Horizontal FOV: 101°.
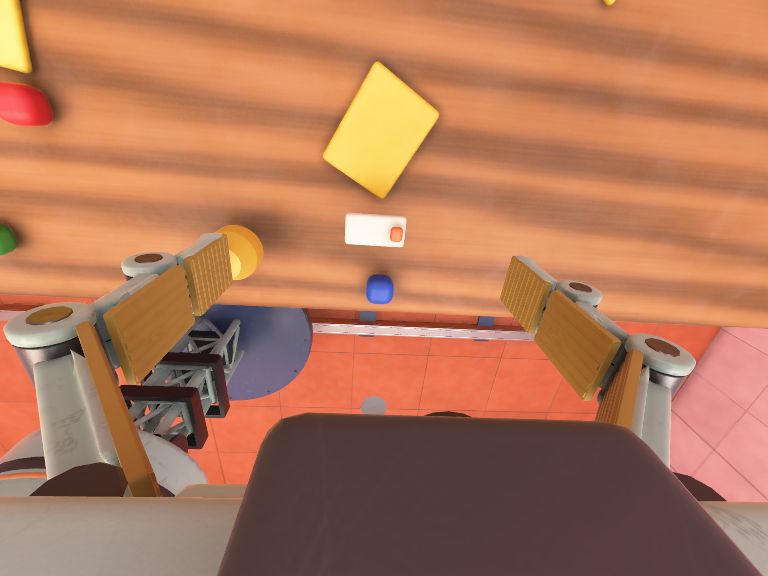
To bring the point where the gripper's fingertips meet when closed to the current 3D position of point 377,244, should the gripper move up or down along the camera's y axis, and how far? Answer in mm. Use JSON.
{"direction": "up", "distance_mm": 24}

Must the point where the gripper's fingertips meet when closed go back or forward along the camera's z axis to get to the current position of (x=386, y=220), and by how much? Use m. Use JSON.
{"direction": "forward", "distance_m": 0.052}

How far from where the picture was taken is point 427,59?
9.82 inches

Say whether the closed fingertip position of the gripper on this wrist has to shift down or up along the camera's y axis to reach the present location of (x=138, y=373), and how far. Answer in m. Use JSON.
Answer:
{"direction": "down", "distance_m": 0.045}

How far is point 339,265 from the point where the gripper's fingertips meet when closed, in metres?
0.126

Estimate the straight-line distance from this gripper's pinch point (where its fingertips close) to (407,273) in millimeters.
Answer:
131

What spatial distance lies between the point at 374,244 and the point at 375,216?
0.023m

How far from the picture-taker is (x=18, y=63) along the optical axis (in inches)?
9.14

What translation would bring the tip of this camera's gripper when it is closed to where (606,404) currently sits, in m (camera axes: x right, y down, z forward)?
(0.088, 0.055, -0.089)

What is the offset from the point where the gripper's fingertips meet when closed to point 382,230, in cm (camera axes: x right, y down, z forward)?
(0.6, -3.4, 5.6)

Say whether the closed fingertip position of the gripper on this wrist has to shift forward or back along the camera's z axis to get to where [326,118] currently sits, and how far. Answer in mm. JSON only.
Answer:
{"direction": "forward", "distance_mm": 60}

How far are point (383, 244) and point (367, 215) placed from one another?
0.090ft

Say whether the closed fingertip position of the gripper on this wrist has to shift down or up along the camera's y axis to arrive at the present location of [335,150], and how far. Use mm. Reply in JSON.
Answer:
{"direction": "up", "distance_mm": 103}

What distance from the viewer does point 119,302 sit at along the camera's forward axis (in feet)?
0.392

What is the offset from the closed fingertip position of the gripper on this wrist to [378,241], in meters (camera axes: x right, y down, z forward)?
(0.003, -0.026, 0.060)

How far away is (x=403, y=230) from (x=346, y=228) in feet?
0.153

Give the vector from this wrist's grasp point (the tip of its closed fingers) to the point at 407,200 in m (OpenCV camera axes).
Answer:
(0.029, -0.069, 0.093)

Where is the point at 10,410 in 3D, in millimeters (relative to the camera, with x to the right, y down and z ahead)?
(-1524, 500, 1297)

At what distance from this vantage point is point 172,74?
24.6 centimetres

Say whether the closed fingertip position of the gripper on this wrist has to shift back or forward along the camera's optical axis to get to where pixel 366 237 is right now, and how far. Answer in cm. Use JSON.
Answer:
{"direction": "forward", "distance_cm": 5.8}
